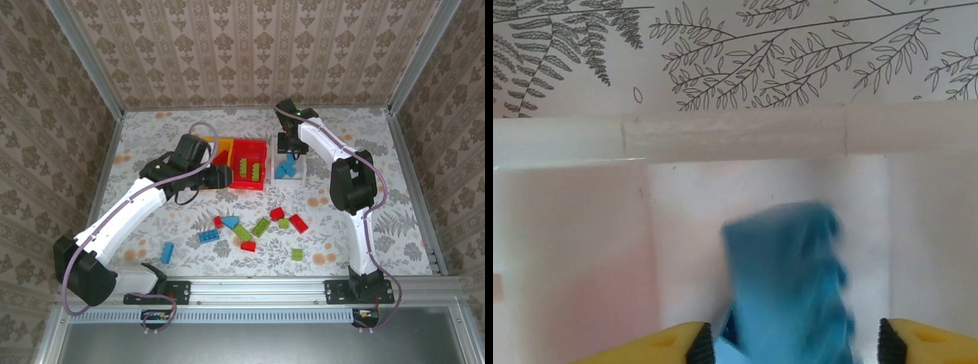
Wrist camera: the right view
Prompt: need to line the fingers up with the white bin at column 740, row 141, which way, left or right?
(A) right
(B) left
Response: B

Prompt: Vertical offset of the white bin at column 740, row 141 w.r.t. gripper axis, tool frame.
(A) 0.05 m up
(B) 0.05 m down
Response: A

